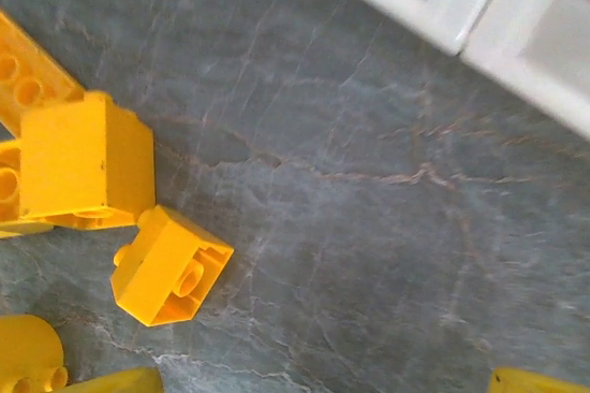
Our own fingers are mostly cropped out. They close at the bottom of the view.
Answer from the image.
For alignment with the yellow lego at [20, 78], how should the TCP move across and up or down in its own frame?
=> 0.124 m left, 0.054 m up
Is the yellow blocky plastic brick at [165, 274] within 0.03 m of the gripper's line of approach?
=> No
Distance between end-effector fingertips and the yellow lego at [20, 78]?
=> 0.175 m
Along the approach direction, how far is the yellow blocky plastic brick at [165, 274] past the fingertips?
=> 0.042 m
